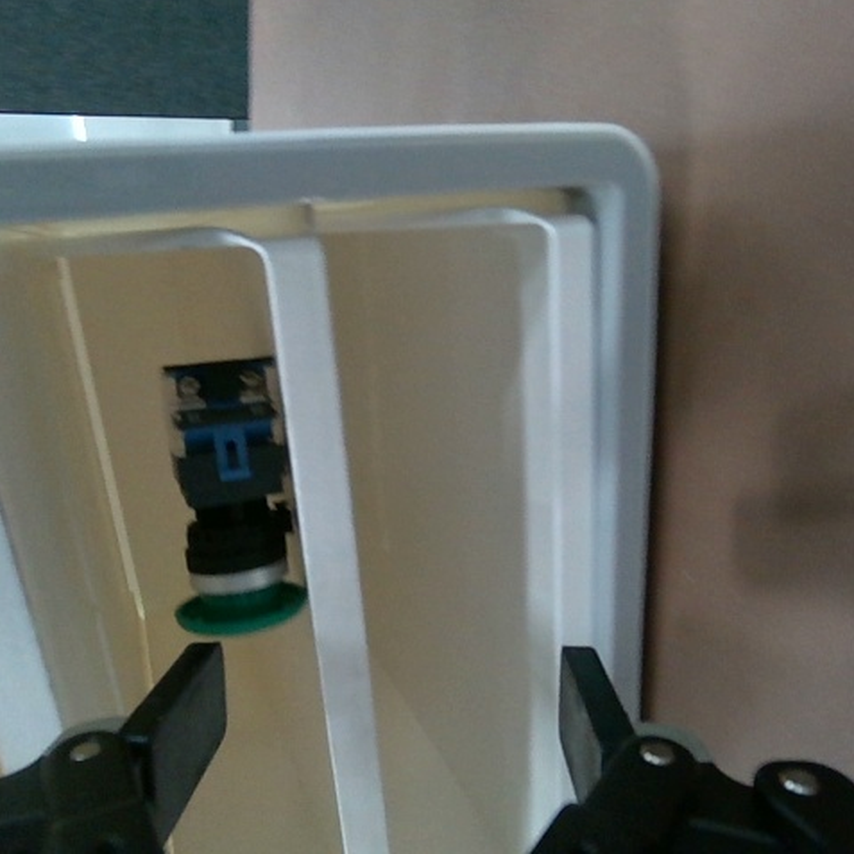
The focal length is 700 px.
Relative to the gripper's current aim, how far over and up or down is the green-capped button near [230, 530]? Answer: Adjust 4.7 cm to the left and 3.2 cm up.
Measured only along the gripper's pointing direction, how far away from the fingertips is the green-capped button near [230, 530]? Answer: About 3.4 cm along the axis.
